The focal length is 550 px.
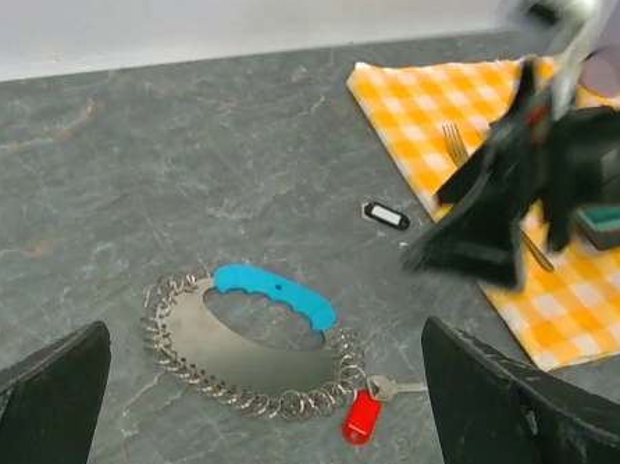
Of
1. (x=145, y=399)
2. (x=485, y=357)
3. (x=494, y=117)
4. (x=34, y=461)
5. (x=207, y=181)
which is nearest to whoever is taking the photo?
(x=34, y=461)

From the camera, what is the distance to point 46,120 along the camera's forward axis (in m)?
0.593

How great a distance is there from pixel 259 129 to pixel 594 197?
40.4cm

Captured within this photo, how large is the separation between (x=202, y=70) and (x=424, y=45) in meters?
0.339

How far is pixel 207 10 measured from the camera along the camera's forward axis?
2.299 ft

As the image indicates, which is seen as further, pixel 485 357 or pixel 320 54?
pixel 320 54

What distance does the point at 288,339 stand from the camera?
466 mm

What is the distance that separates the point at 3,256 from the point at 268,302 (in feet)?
0.797

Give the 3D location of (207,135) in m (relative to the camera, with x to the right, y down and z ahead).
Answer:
(-0.116, -0.109, 0.620)

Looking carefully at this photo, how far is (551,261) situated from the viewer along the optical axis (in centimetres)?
57.7

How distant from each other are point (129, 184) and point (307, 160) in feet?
0.645

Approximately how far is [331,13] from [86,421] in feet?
2.456

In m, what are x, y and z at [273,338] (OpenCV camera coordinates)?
(-0.032, 0.092, 0.465)

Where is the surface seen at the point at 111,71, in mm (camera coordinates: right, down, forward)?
(-245, -198, 668)

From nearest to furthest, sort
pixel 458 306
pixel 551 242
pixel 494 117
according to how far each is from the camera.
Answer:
pixel 551 242, pixel 458 306, pixel 494 117

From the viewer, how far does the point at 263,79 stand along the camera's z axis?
2.321 ft

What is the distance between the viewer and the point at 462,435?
0.120 m

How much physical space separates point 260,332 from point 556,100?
0.937 ft

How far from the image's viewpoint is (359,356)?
18.41 inches

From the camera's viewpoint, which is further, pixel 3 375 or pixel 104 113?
pixel 104 113

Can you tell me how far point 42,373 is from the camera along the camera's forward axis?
9.9 centimetres

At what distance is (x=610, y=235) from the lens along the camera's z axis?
59.8 cm

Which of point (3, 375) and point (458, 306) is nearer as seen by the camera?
point (3, 375)
